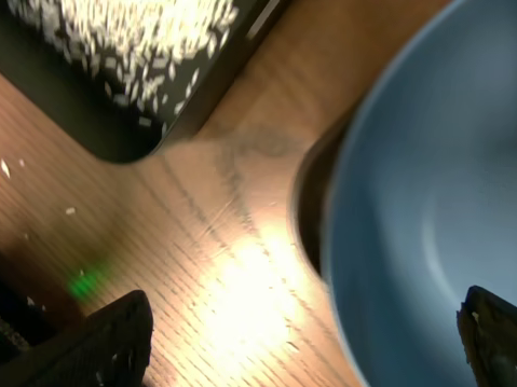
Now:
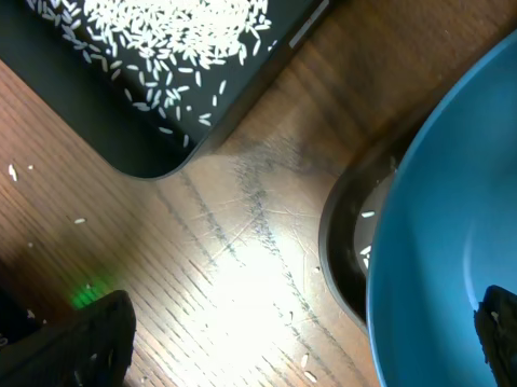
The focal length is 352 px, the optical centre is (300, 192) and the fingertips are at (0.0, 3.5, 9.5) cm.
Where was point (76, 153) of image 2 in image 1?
[64, 148]
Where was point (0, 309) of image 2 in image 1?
[1, 299]
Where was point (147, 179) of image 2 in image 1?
[127, 165]
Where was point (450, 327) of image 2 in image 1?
[417, 305]
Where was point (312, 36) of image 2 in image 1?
[276, 24]
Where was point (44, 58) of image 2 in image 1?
[27, 61]
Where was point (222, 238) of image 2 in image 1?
[203, 221]
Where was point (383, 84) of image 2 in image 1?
[345, 66]
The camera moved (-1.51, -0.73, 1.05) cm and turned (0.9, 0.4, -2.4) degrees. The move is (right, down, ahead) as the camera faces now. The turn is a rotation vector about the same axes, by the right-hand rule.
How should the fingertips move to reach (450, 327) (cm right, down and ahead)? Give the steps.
In image 1: (417, 305)
Lens distortion: small
Without the rotation = (417, 305) rotated by (-0.9, -0.4, 2.4) degrees = (410, 316)
Disparity in x = 410 - 450 = -40 px
Pixels from centre = 410 - 300 = 110 px
Depth = (focal length * move right - pixels from centre * move ahead) / disparity = (352 * (-1.51) - 110 * 1.05) / (-40) = (-531.52 - 115.5) / (-40) = -647.02 / (-40) = 16.2 cm
Right of the camera = (x - centre x) * depth / focal length = (450 - 300) * 16.2 / 352 = 6.9 cm
Down from the camera = (y - centre y) * depth / focal length = (327 - 192) * 16.2 / 352 = 6.2 cm
From the fingertips = (right, down, depth) - fingertips = (6.9, 6.2, 16.2) - (0.0, 3.5, 9.5) = (6.9, 2.7, 6.7) cm
Between the fingers? no
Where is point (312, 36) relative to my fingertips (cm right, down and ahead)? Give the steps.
In image 1: (276, 24)
Lens distortion: small
Without the rotation = (276, 24) rotated by (-0.9, -0.4, 2.4) degrees = (281, 30)
Disparity in x = 281 - 312 = -31 px
Pixels from centre = 281 - 300 = -19 px
Depth = (focal length * move right - pixels from centre * move ahead) / disparity = (352 * (-1.51) - (-19) * 1.05) / (-31) = (-531.52 - (-19.95)) / (-31) = -511.57 / (-31) = 16.5 cm
Right of the camera = (x - centre x) * depth / focal length = (312 - 300) * 16.5 / 352 = 0.6 cm
Down from the camera = (y - centre y) * depth / focal length = (36 - 192) * 16.5 / 352 = -7.3 cm
From the fingertips = (right, down, depth) - fingertips = (0.6, -7.3, 16.5) - (0.0, 3.5, 9.5) = (0.6, -10.8, 7.0) cm
Between the fingers? no
